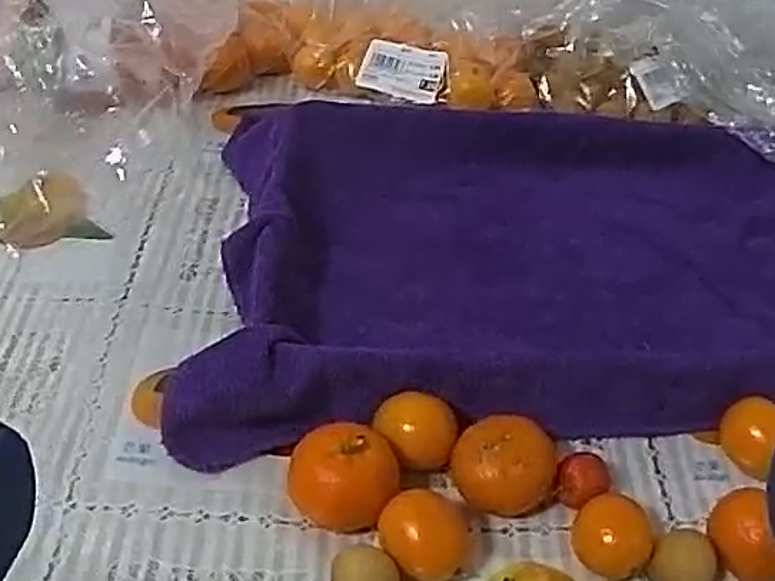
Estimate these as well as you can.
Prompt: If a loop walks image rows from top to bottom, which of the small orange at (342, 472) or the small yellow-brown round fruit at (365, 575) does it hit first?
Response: the small orange

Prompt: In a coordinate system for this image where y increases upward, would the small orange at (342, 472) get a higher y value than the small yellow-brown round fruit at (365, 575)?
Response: yes

